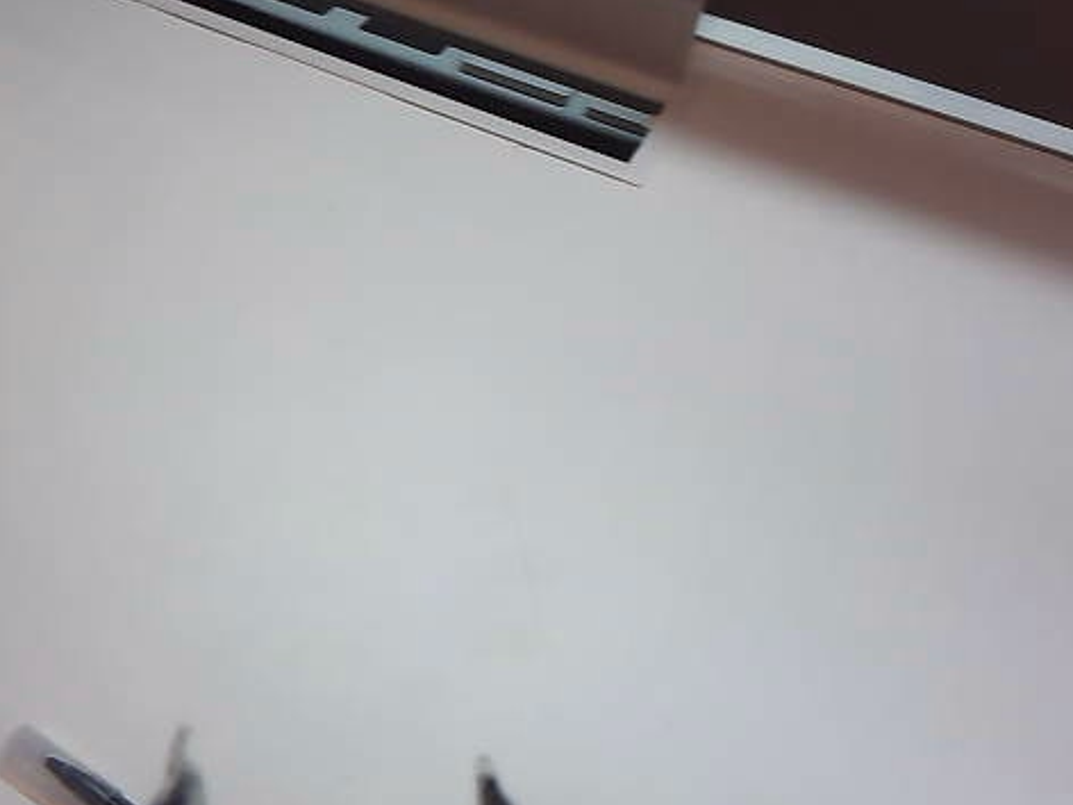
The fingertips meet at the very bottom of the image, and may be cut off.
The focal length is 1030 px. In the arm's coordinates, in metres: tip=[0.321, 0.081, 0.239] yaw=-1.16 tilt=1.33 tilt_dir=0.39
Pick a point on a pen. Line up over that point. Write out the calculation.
Pen: pixel (96, 801)
Going straight down, the gripper lands: below the picture
Error right in the picture ≈ -0.070 m
Error up in the picture ≈ 0.082 m
Picture right, in the arm's axes = (cos(yaw), sin(yaw)) = (cos(-1.16), sin(-1.16)) = (0.399, -0.917)
Picture up, in the arm's axes = (-sin(yaw), cos(yaw)) = (0.917, 0.399)
Move = error right × picture right + error up × picture up = -0.070 × (0.399, -0.917) + 0.082 × (0.917, 0.399) = (0.047, 0.097) m
Goal = tip + move = (0.321, 0.081) + (0.047, 0.097) = (0.368, 0.178) m
Length of the move = √(0.047² + 0.097²) = 0.108 m
Already lined up (within 0.02 m)? 0.108 ≥ 0.02, so no
